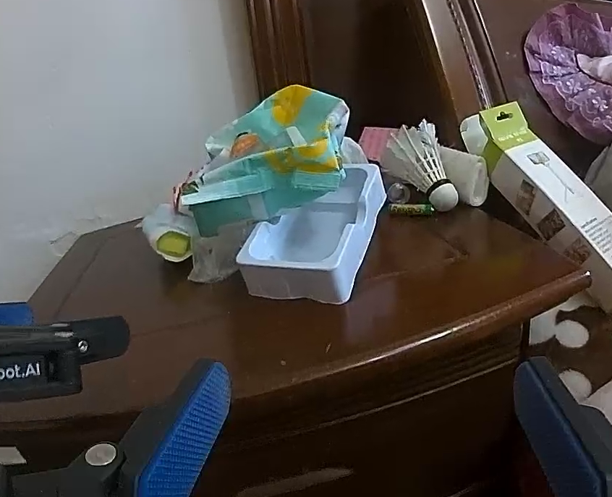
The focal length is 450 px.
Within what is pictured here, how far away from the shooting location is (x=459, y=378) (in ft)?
0.942

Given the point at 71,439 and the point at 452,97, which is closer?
the point at 71,439

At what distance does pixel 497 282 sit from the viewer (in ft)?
0.870

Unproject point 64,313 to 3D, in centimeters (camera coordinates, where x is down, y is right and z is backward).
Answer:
(5.6, -21.2, -34.5)

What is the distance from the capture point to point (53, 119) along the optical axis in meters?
0.507

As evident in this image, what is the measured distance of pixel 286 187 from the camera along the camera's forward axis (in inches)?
11.58

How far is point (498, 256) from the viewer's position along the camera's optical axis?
29.8 cm

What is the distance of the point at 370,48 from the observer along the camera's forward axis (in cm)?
52.7

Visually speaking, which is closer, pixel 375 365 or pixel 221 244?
pixel 375 365

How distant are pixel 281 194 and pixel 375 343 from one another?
0.120 m

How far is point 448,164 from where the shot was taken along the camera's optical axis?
0.409m

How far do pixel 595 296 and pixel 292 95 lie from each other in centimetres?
31.5

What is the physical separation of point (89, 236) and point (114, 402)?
390mm

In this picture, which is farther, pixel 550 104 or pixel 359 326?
pixel 550 104

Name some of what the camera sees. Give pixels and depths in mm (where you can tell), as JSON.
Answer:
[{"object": "white plastic tray", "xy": [308, 251]}, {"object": "shuttlecock", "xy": [424, 163], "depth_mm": 392}, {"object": "small battery", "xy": [410, 210], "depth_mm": 397}]

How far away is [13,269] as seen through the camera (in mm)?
569

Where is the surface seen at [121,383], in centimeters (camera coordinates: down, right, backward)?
(7.9, -11.2, -24.1)

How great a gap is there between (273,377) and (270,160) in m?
0.140
